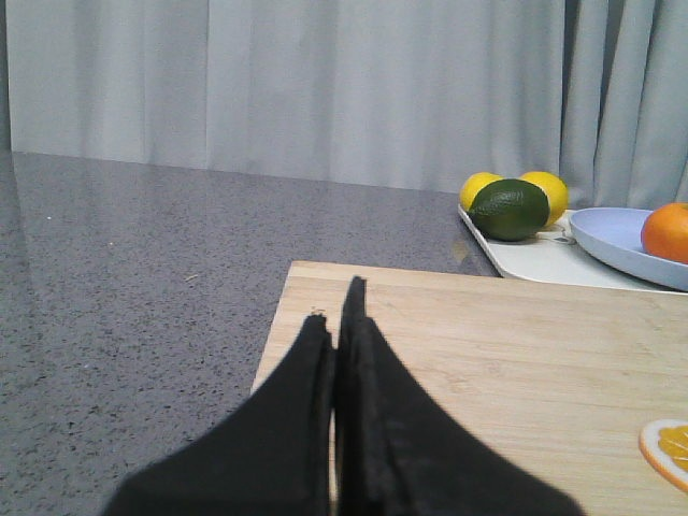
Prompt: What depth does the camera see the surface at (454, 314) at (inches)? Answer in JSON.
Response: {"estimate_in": 14.1}

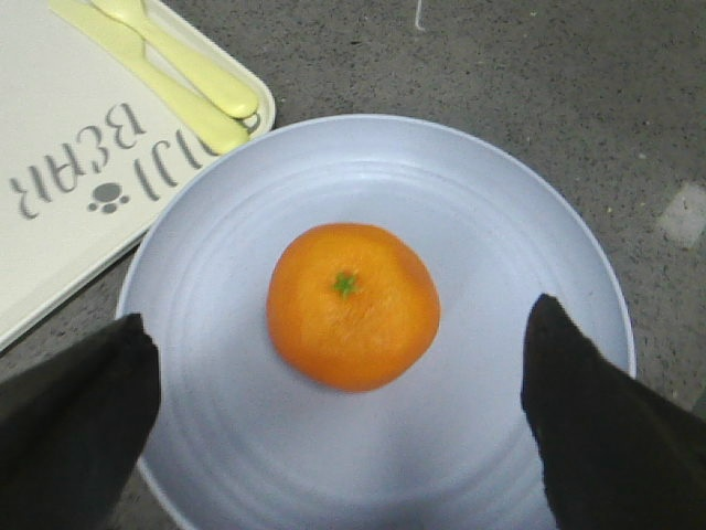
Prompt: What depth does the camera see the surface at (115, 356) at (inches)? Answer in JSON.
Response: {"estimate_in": 3.5}

